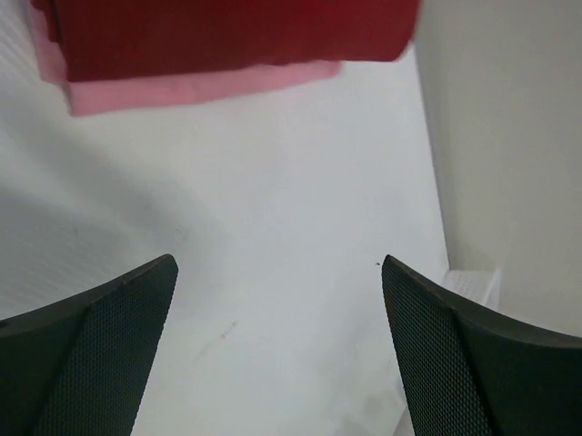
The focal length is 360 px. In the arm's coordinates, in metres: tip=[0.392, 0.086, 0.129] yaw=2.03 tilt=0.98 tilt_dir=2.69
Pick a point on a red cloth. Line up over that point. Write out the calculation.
Red cloth: at (112, 40)
Where the gripper would land: (130, 203)
Gap right in the image ~ -0.009 m
Gap up in the image ~ 0.090 m
Image right, in the arm's axes = (cos(yaw), sin(yaw)) = (cos(2.03), sin(2.03)) = (-0.443, 0.896)
Image up, in the arm's axes = (-sin(yaw), cos(yaw)) = (-0.896, -0.443)
Move = gap right * image right + gap up * image up = -0.009 * (-0.443, 0.896) + 0.090 * (-0.896, -0.443) = (-0.077, -0.048) m
Target = tip + move = (0.392, 0.086) + (-0.077, -0.048) = (0.315, 0.038) m
Length of the move = sqrt((-0.077)**2 + (-0.048)**2) = 0.091 m
Lined up before the move (within 0.02 m)? 0.091 >= 0.02, so no
